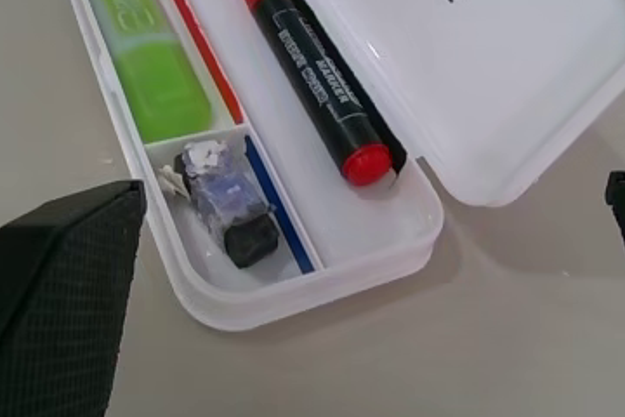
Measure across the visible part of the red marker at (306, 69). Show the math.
Actual size ≈ 2.0 cm
Edges: (289, 79), (334, 54)
Size in pixels = √((334 − 289)² + (79 − 54)²) = 51 px
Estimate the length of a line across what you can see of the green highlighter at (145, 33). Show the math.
Actual size ≈ 2.5 cm
Edges: (109, 47), (169, 25)
Size in pixels = √((169 − 109)² + (47 − 25)²) = 64 px
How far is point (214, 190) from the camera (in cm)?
21.6
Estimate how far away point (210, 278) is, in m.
0.207
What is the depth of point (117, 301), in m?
0.091
